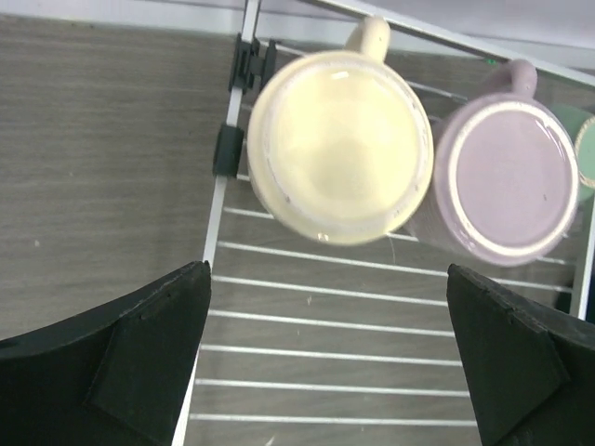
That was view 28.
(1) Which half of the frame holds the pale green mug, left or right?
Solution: Right.
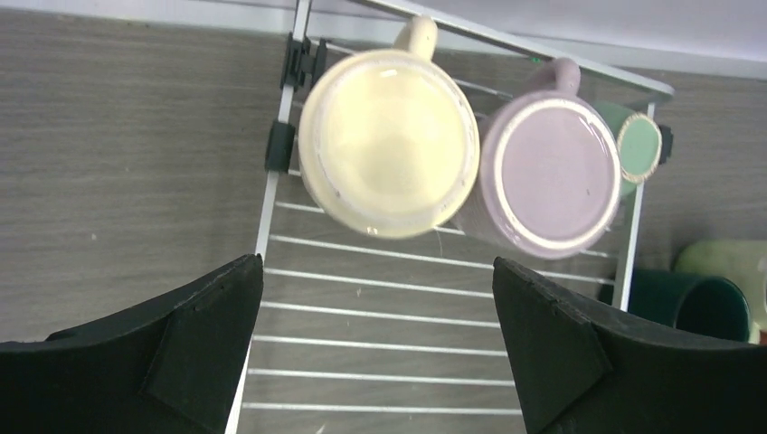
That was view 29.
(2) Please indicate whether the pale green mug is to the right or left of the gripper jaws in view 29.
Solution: Right.
